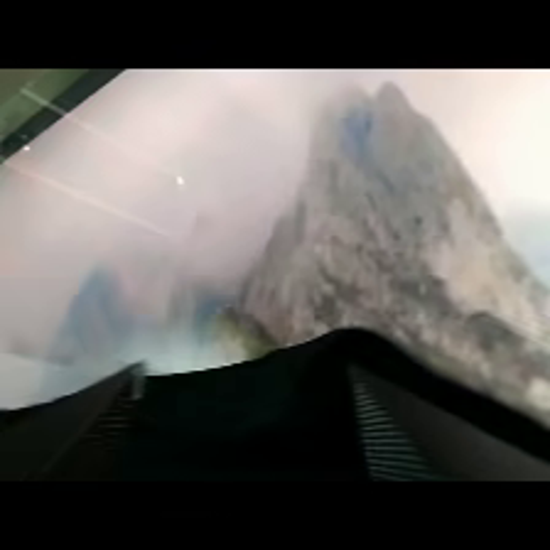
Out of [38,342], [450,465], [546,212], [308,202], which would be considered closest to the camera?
[450,465]

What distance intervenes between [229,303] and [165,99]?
0.297 meters

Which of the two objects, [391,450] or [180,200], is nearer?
[391,450]

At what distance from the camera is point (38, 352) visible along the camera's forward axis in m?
0.681

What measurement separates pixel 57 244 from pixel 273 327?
15.34 inches

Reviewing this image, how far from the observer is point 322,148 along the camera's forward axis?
18.66 inches

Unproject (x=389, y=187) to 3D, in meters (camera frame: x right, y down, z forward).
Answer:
(0.112, -0.088, 0.418)

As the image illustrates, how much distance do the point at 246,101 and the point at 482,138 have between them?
25.1cm

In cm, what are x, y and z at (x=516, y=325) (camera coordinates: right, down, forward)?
(16.3, 1.2, 33.0)

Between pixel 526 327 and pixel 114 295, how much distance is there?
0.414 metres

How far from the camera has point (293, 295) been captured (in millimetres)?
446

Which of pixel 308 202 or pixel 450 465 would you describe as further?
pixel 308 202

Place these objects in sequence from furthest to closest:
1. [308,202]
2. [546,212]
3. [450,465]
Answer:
[308,202] > [546,212] > [450,465]

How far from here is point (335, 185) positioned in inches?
17.85

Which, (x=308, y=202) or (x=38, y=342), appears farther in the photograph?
(x=38, y=342)

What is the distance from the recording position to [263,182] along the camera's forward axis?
509 mm

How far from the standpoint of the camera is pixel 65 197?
748mm

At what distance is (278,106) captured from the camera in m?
0.525

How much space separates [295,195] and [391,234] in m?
0.105

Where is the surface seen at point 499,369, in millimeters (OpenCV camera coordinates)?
(153, 37, 330)

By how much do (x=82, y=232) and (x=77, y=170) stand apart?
4.18 inches

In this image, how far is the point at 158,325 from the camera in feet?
1.793

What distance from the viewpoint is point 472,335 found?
1.131ft
